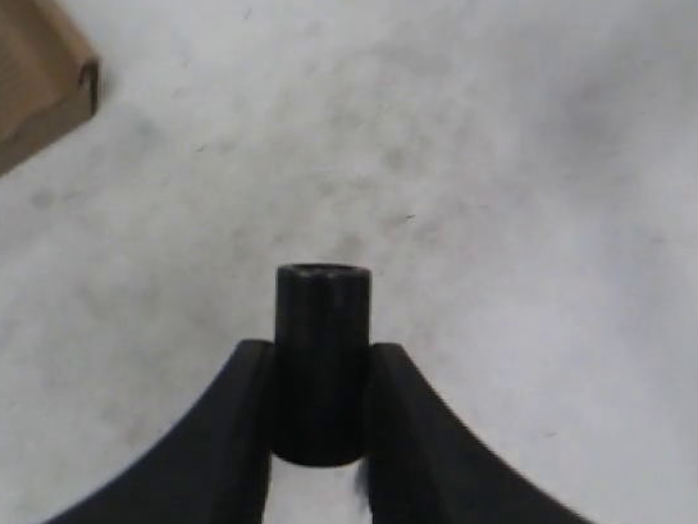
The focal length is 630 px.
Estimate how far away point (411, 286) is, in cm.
29.5
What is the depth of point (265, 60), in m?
0.302
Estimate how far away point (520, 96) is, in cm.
33.5
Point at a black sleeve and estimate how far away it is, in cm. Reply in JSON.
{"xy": [322, 322], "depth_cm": 11.1}
